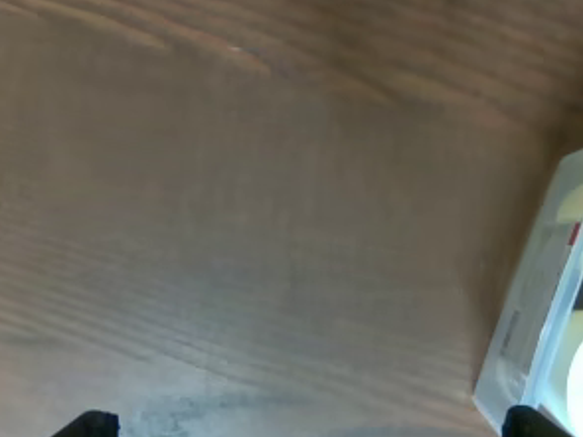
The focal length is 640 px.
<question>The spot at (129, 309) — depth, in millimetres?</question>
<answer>Approx. 376 millimetres</answer>
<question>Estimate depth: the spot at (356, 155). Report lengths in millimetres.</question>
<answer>Approx. 382 millimetres</answer>
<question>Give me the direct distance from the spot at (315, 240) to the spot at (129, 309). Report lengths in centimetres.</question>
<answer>Approx. 11.6 centimetres</answer>
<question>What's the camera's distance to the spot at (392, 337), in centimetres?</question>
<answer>Approx. 38.1 centimetres</answer>
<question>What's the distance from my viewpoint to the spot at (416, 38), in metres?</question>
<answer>Approx. 0.383 metres</answer>
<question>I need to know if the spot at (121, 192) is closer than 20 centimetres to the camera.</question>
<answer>No</answer>
